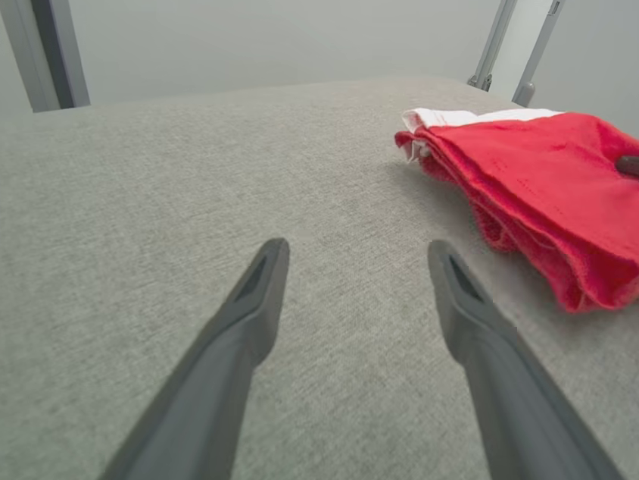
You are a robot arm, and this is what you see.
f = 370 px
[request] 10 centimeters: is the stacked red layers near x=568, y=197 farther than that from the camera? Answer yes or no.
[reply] yes
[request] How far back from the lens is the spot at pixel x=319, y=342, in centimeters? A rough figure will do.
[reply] 14
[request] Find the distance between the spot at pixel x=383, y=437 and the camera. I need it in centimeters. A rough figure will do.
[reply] 12
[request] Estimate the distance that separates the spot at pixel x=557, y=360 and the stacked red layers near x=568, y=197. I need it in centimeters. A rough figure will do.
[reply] 8
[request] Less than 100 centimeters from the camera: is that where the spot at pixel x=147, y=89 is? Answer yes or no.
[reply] yes
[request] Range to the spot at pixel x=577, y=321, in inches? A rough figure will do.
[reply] 7
